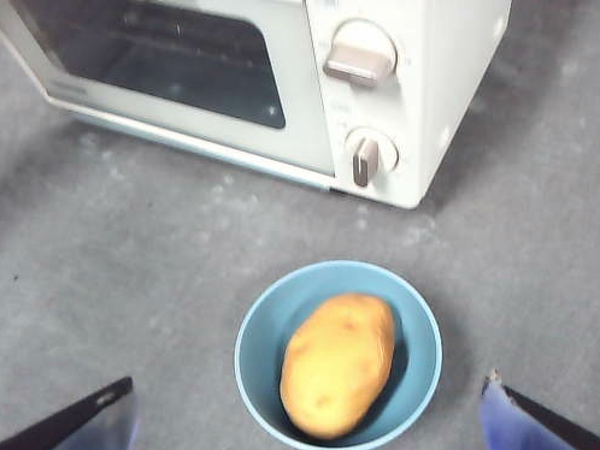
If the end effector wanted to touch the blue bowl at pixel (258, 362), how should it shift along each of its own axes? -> 3.2 centimeters left / 9.5 centimeters down / 18.5 centimeters forward
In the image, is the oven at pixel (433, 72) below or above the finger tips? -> above
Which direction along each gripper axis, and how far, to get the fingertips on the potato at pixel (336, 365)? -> 1.6 centimeters right / 8.1 centimeters down / 15.7 centimeters forward
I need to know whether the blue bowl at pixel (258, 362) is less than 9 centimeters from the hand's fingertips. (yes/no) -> no
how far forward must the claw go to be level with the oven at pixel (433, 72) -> approximately 20.6 centimeters
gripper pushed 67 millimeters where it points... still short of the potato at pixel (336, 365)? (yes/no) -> yes
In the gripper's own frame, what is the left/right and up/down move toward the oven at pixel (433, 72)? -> 6.8 centimeters right / 7.4 centimeters up
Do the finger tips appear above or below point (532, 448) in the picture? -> above
